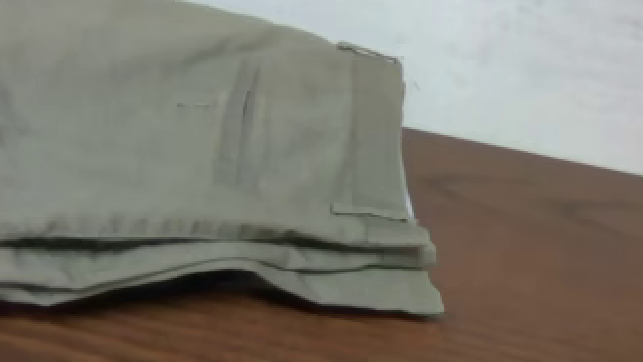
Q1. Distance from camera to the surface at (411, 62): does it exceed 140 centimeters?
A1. No.

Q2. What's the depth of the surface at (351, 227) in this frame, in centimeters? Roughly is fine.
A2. 36 centimeters.

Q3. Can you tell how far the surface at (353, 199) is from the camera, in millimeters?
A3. 385 millimeters.

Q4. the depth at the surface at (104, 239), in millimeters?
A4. 321 millimeters.

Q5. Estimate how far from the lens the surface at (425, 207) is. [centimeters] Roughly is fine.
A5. 49 centimeters.

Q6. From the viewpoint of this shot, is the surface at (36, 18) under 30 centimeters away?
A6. No.

